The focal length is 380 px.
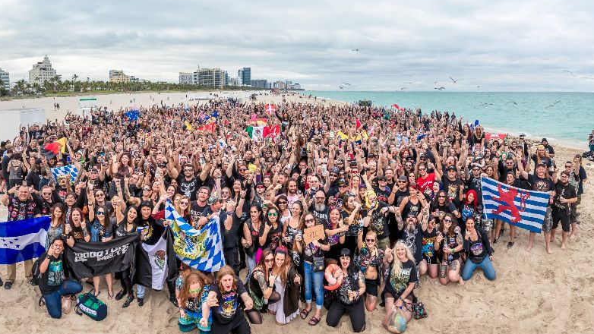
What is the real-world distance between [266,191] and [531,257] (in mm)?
5270

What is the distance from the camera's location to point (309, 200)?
6973mm

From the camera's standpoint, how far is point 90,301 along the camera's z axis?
5.49m

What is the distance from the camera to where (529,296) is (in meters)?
6.40

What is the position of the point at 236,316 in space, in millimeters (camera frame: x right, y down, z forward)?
(-814, 2003, 4974)

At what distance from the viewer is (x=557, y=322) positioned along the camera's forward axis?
579cm

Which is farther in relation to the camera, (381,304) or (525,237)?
(525,237)

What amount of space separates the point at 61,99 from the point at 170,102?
21.5m

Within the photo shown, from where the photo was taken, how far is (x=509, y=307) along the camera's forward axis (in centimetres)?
613

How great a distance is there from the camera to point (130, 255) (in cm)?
577

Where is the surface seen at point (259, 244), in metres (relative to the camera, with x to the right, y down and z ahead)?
(-0.60, 1.22, 5.89)

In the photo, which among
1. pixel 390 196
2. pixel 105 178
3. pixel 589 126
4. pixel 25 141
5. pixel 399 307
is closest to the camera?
pixel 399 307

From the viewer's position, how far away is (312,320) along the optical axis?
5.58 m

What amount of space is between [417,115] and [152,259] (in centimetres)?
2705

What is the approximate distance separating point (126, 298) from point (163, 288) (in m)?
0.58

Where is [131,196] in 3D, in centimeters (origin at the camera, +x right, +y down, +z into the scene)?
(-308, 54, 682)

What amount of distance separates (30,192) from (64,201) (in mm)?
554

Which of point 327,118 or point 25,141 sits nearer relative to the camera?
point 25,141

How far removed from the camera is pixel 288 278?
543 cm

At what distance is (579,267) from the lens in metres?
7.25

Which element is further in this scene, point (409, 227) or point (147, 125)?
point (147, 125)

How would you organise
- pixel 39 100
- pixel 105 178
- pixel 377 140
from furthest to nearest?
1. pixel 39 100
2. pixel 377 140
3. pixel 105 178

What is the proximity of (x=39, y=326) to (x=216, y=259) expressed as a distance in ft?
8.85
